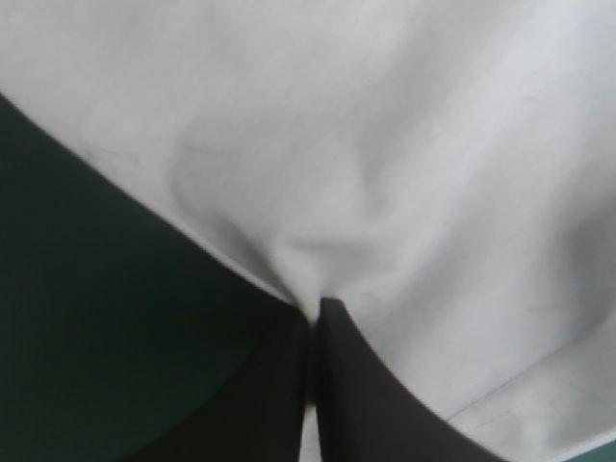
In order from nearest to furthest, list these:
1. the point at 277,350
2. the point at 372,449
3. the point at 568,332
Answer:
the point at 372,449 → the point at 277,350 → the point at 568,332

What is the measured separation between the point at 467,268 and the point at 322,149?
0.045 metres

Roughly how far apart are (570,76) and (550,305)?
5.4 cm

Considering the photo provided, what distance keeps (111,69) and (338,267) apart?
0.204 feet

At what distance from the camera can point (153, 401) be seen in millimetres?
113

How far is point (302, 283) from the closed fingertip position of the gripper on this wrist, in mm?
21

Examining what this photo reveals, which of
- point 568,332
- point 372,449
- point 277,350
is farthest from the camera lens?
point 568,332

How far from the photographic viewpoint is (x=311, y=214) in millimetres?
101

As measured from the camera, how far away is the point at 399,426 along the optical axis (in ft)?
0.223

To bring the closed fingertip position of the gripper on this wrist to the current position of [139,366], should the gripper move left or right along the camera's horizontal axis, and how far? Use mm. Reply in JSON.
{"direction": "left", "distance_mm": 40}

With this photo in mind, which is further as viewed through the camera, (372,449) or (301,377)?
(301,377)

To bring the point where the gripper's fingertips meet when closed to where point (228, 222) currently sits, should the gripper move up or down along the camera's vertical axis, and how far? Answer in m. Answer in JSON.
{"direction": "up", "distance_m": 0.029}

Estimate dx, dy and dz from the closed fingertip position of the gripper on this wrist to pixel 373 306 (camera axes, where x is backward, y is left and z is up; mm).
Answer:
(9, -15, 9)

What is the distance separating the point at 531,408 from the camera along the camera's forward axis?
122 mm

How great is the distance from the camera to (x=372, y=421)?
0.069 m

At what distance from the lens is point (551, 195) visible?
0.357ft

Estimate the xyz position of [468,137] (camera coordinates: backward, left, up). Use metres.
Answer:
(-0.101, -0.034, 0.015)

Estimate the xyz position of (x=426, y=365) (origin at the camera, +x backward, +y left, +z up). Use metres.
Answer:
(-0.116, -0.029, -0.038)

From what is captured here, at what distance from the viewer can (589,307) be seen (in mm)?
116

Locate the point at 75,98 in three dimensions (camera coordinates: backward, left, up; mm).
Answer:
(-92, 44, 21)

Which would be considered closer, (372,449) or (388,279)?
(372,449)

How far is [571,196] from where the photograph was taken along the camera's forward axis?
0.358ft

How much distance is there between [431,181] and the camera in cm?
10.3

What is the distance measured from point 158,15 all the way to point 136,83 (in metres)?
0.013

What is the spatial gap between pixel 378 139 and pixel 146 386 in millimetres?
78

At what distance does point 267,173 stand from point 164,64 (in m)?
0.029

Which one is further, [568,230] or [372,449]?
[568,230]
